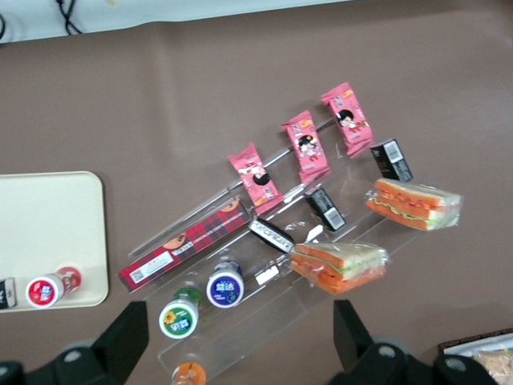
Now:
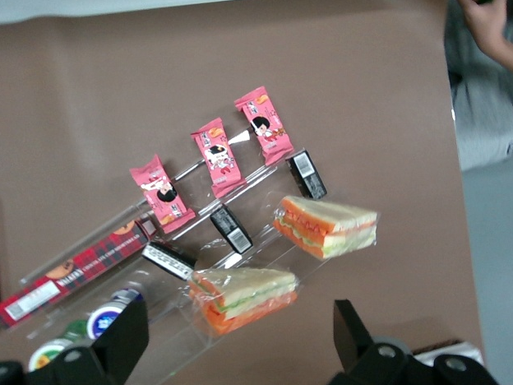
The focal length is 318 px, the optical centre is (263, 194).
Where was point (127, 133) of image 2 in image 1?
[220, 125]
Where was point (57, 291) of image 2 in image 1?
[172, 260]
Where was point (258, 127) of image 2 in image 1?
[343, 119]
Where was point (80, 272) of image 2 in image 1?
[191, 244]
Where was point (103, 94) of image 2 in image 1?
[199, 89]
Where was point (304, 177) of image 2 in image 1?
[393, 162]
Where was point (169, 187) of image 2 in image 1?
[264, 172]
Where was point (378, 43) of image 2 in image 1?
[449, 42]
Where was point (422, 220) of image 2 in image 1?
[489, 210]
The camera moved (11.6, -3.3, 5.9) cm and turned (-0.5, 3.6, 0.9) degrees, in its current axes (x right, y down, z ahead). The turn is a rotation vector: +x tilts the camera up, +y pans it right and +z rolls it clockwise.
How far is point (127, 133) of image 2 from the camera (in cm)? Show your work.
Same point in image 1: (220, 125)
Lens distortion: small
With the camera's turn undone = (220, 125) rotated by (0.5, -3.6, -0.9) degrees = (198, 122)
Parallax in x = 198 - 127 = 71 px
Pixels from centre = 198 - 263 = -65 px
Depth = (focal length * move right - pixels from centre * move ahead) / parallax = (318 * 11.6 - (-65) * 5.9) / 71 = (3688.8 - (-383.5)) / 71 = 4072.3 / 71 = 57.4 cm
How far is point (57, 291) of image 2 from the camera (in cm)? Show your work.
Same point in image 1: (172, 260)
Lens distortion: small
With the camera's turn undone = (172, 260) rotated by (0.5, -3.6, -0.9) degrees = (151, 260)
Parallax in x = 151 - 57 = 94 px
Pixels from centre = 151 - 263 = -112 px
Depth = (focal length * move right - pixels from centre * move ahead) / parallax = (318 * 11.6 - (-112) * 5.9) / 94 = (3688.8 - (-660.8)) / 94 = 4349.6 / 94 = 46.3 cm
